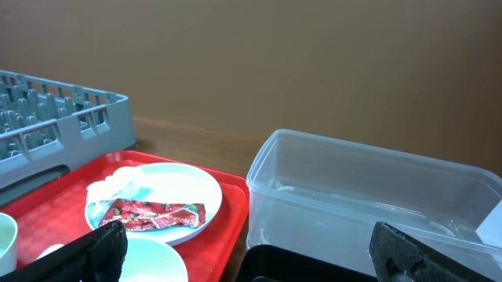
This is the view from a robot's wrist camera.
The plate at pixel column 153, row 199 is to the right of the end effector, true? No
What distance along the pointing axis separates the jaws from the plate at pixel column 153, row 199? Approx. 0.238 meters
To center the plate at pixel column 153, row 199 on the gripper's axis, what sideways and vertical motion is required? 0.145 meters left / 0.168 meters down
